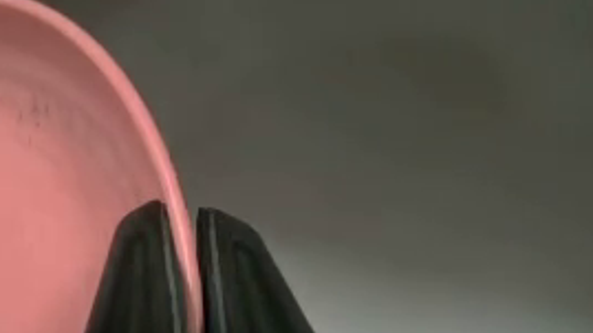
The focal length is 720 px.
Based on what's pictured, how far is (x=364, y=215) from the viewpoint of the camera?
1.316 ft

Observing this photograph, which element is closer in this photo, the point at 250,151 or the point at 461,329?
the point at 461,329

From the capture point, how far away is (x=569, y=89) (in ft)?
1.640

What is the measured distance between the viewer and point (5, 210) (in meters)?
0.158

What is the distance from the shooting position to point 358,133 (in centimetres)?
45.2

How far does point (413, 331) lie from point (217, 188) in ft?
0.422

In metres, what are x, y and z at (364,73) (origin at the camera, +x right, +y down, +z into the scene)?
(0.040, -0.058, 0.496)

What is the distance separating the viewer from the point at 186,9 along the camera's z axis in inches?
21.08

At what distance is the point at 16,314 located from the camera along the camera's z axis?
14.9 cm

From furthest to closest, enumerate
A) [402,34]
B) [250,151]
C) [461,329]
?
[402,34], [250,151], [461,329]

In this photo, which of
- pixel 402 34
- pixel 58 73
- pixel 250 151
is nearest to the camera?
pixel 58 73

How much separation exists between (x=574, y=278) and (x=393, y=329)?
3.74 inches

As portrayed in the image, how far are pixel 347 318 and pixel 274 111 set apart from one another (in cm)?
16.0

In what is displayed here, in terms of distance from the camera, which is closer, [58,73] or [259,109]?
[58,73]

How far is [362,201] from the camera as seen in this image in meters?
0.408

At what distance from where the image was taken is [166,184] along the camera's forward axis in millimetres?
124

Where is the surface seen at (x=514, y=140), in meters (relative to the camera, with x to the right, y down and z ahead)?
(0.121, -0.013, 0.459)

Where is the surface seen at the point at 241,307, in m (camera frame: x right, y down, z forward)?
(-0.008, 0.021, 0.107)

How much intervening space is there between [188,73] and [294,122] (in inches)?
3.18

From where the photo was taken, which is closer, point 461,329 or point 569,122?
point 461,329

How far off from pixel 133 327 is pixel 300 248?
28.1cm

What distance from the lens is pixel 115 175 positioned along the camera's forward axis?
14.3cm

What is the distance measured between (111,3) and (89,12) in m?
0.019
